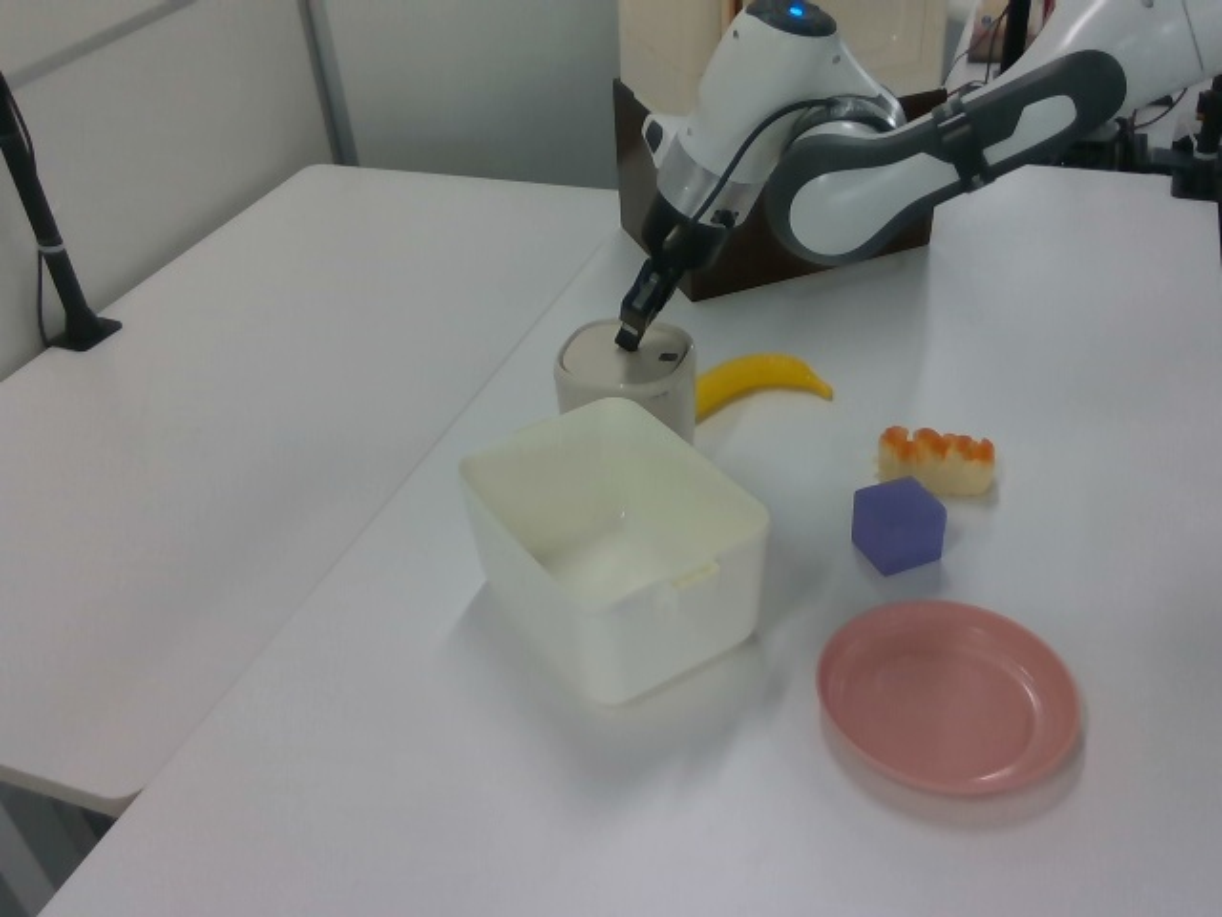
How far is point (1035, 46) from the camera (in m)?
0.819
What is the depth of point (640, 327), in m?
1.086
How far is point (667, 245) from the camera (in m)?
1.024
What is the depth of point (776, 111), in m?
0.916
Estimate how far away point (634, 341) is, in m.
1.134
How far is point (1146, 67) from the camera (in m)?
0.805
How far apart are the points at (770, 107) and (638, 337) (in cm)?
28.6
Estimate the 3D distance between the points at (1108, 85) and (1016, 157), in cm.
7.4
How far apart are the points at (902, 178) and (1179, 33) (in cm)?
20.2
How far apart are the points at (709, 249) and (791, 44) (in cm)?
19.9
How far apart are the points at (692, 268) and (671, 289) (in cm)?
4.0
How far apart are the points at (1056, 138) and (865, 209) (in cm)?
13.8
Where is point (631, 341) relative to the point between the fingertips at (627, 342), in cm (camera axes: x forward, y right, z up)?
-2.1, 0.3, 0.0
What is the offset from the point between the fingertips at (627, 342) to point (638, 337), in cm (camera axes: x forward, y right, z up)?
-1.9, 1.1, 0.4
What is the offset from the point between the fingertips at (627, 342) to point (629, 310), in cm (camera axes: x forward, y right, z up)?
-9.2, 0.0, 2.0
